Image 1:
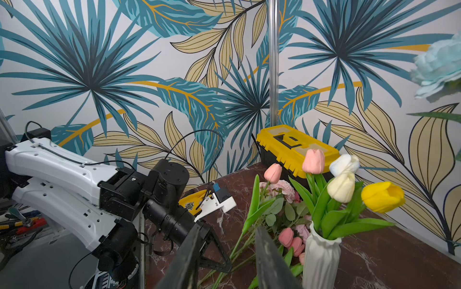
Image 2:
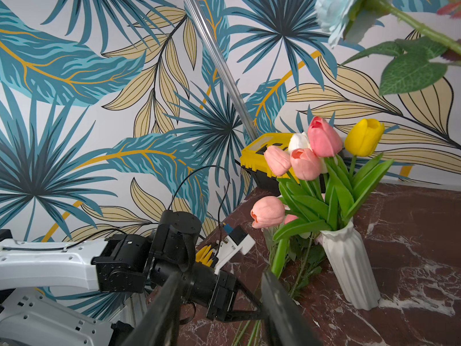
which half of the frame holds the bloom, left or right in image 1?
Right.

